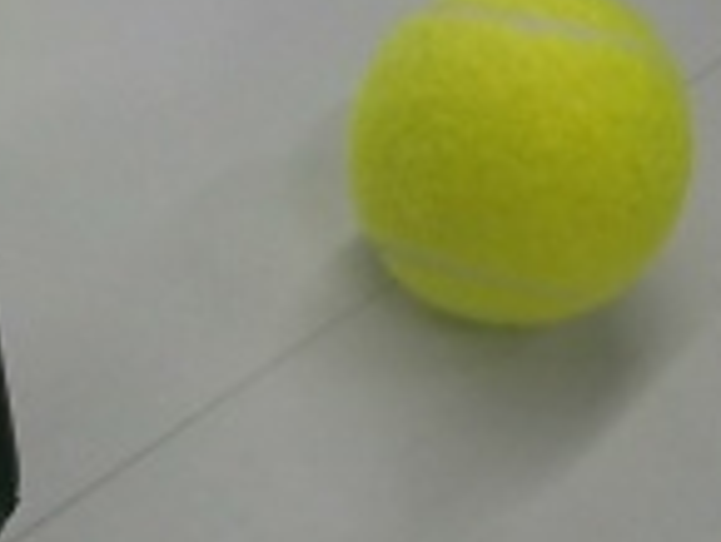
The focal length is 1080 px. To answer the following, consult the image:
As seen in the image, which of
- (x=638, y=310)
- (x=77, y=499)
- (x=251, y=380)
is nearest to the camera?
(x=77, y=499)

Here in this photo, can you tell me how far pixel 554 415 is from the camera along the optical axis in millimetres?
211

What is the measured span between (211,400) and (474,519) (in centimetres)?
5.5

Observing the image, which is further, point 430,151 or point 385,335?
point 385,335

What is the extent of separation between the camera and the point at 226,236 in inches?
9.24

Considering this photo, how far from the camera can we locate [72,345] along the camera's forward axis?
212 millimetres

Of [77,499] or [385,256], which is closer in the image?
[77,499]

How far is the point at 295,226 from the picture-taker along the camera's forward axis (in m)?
0.239

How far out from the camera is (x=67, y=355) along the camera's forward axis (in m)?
0.210

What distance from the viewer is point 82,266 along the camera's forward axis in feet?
0.741

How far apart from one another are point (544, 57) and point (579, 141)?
1.6cm

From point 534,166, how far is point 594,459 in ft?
0.193

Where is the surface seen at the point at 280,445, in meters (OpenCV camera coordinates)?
(-0.015, 0.033, 0.200)

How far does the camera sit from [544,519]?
19.5cm

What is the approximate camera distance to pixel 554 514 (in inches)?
7.70

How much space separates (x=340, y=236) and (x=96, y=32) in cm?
8.8

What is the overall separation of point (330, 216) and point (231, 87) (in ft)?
0.156

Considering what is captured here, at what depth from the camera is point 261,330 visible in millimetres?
219

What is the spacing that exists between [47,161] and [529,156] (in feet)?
0.371

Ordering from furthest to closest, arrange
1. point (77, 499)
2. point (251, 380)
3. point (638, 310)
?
point (638, 310) > point (251, 380) > point (77, 499)

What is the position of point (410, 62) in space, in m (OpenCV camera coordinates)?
(0.009, -0.036, 0.197)

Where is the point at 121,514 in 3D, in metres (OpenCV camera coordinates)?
(-0.041, 0.043, 0.187)
